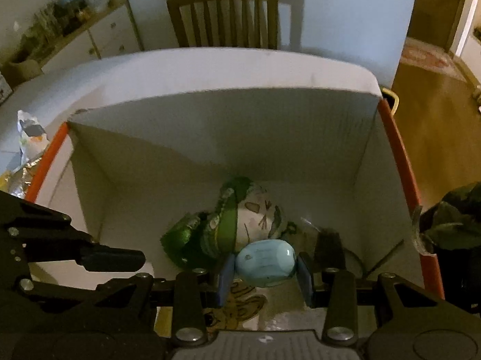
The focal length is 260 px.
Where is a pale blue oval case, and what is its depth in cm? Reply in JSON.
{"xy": [265, 268], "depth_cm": 13.2}
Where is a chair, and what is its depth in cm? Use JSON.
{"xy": [226, 16], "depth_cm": 86.3}
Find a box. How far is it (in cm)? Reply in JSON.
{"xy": [219, 130], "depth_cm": 20.5}
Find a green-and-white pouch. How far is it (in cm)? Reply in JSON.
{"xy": [248, 221], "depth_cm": 19.5}
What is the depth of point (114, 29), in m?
0.841
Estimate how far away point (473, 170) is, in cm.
118.6
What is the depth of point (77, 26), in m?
0.690
